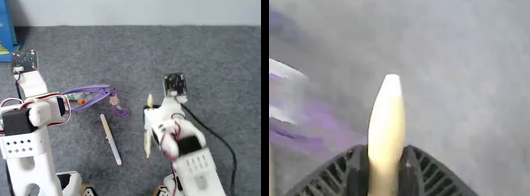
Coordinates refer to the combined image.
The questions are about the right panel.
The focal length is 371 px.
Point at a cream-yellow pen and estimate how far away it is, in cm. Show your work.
Position in the image: (384, 115)
Opposite edges: (368, 183), (397, 185)
Apparent size = √((397 - 368)² + (185 - 183)²) = 29 px
Physical size ≈ 1.0 cm
Depth = focal length × physical size / apparent size = 371 × 1.0 / 29 = 12.8 cm
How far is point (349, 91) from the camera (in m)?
0.26
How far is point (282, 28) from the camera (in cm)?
28.7
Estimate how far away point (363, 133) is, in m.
0.25
